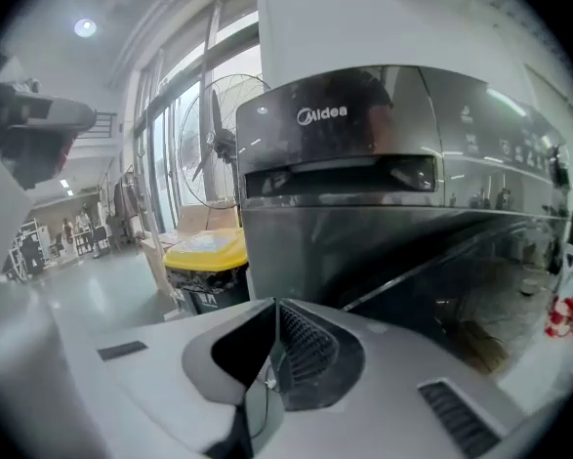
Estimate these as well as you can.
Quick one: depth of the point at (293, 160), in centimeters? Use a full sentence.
The point at (293, 160) sits 13.7 cm from the camera.

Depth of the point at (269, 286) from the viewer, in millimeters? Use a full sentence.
The point at (269, 286) has a depth from the camera of 196 mm.

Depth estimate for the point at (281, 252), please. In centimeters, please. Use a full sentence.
The camera is separated from the point at (281, 252) by 17.3 cm.

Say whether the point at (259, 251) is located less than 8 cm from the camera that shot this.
no

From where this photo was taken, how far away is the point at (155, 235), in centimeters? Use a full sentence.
In camera coordinates, the point at (155, 235) has a depth of 66.2 cm.

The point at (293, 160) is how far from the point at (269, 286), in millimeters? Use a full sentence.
Going straight from the point at (269, 286) to the point at (293, 160) covers 161 mm.

